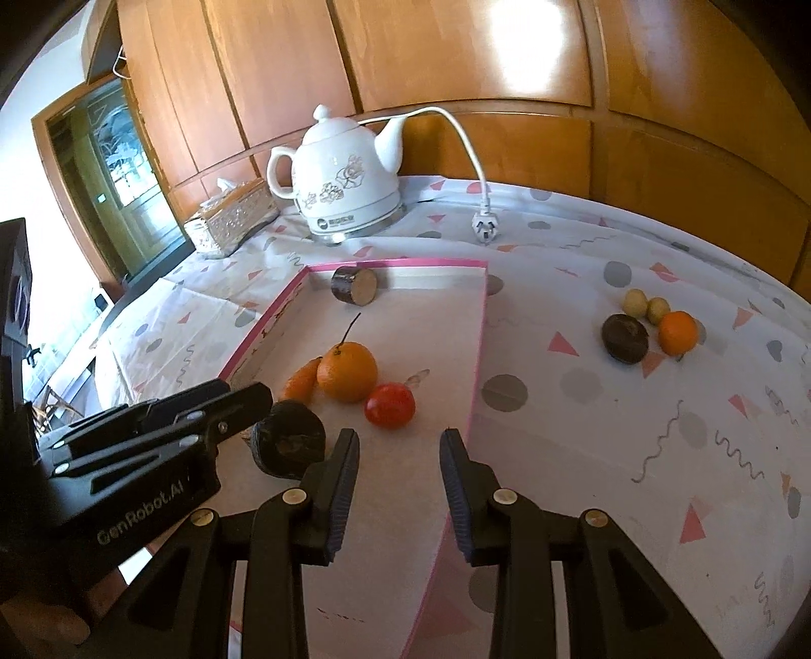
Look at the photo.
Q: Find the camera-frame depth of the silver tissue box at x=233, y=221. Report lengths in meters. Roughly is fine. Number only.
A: 0.50
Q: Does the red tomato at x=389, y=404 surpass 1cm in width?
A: yes
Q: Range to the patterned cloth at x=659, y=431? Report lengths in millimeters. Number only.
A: 151
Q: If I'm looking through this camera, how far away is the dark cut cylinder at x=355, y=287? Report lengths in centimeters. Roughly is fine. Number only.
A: 27
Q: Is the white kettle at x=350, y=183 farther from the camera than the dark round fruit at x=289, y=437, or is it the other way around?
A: white kettle
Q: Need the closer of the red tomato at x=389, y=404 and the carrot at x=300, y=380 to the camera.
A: red tomato
